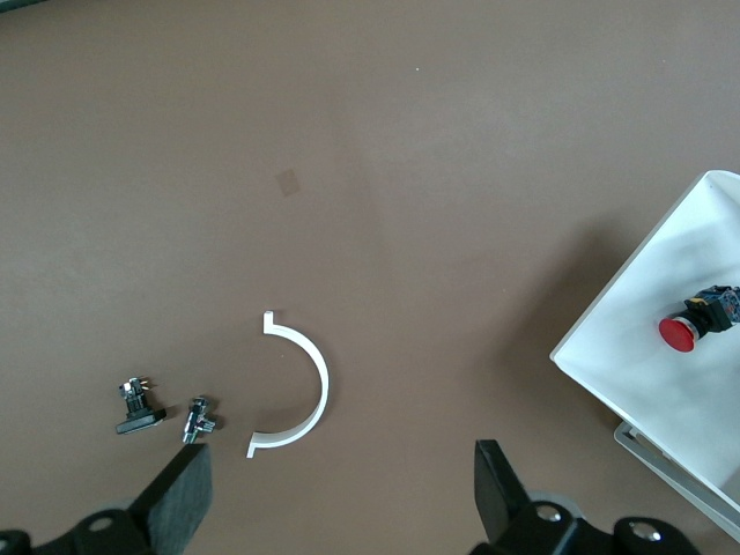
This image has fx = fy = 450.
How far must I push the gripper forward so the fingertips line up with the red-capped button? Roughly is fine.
About 285 mm

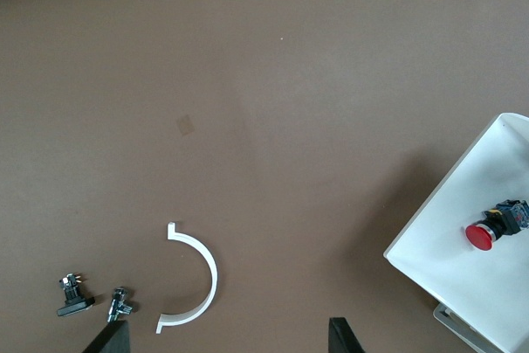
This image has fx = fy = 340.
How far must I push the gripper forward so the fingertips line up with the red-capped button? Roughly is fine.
About 283 mm

